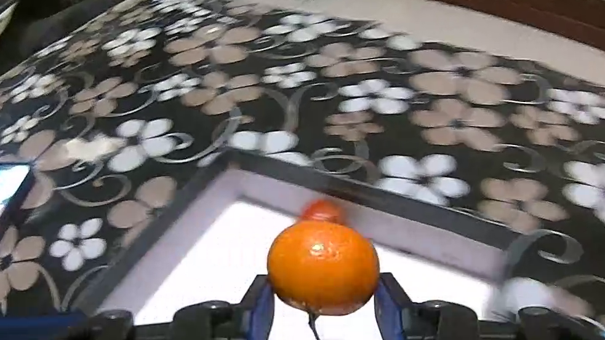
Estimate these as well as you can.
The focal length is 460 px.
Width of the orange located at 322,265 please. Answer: 3.4 cm
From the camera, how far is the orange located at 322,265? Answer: 13.1 cm
